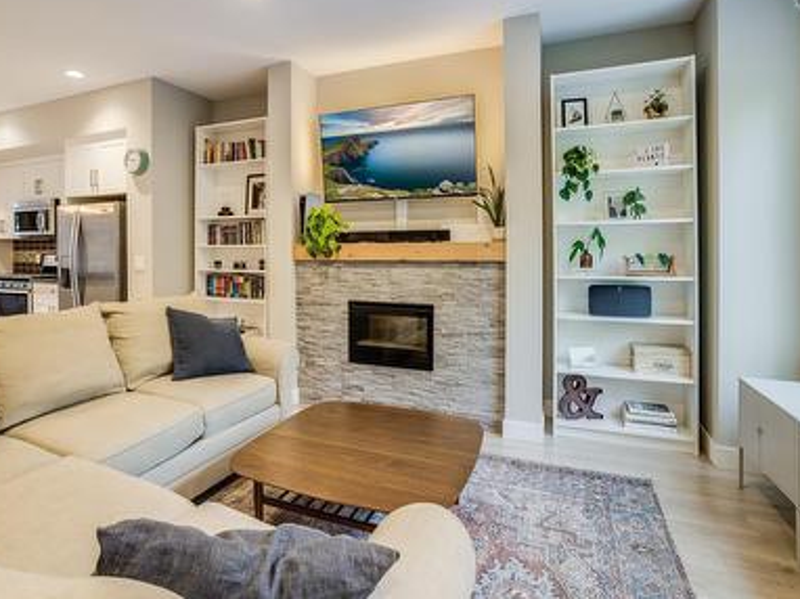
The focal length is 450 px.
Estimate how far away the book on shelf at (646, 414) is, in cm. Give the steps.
Edge pixels: (621, 411), (676, 416)
True size ≈ 35.4 cm
Apparent size = √((676 − 621)² + (416 − 411)²) = 55 px
Depth = focal length × true size / apparent size = 450 × 35.4 / 55 = 289.6 cm
